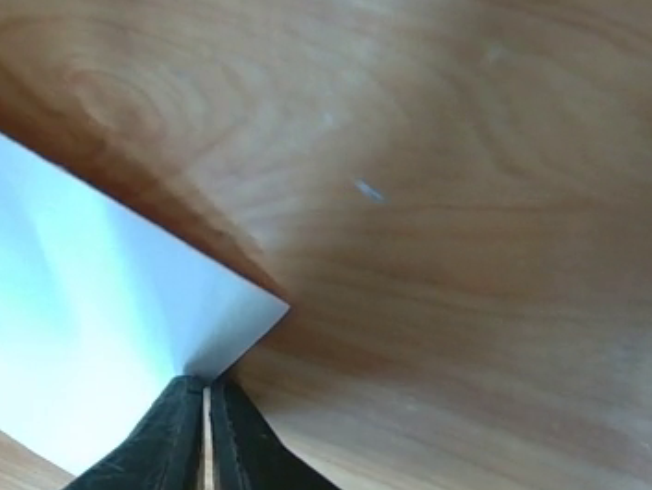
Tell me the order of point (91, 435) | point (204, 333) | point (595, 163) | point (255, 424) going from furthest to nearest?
point (91, 435) > point (204, 333) > point (255, 424) > point (595, 163)

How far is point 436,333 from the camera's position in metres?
0.115

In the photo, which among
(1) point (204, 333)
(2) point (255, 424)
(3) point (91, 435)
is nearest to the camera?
(2) point (255, 424)

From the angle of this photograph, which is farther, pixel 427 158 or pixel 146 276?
pixel 146 276

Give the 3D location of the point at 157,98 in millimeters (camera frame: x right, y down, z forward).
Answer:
(-23, -20, 108)

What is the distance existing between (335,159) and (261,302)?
3.1 cm

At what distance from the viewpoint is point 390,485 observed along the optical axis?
14.3 centimetres

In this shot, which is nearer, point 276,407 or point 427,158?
point 427,158

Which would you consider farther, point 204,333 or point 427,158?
point 204,333

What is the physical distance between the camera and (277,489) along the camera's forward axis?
89 millimetres

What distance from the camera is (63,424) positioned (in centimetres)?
18.0

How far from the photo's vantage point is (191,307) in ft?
0.430

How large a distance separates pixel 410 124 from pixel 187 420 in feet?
0.181

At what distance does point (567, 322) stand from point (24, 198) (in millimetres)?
87

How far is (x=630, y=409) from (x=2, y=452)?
0.172 m

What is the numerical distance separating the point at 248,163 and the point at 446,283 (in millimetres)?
31

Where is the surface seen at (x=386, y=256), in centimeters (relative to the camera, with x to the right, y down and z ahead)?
(0.8, 0.2, 11.0)

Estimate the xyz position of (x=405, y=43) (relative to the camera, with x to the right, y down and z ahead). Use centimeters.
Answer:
(0.8, -2.2, 9.0)

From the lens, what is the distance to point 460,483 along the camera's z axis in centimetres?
13.4

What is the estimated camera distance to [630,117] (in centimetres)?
8.5

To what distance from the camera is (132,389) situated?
6.16 inches

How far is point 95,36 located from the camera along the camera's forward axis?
106 millimetres

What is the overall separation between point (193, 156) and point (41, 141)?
2.9 cm
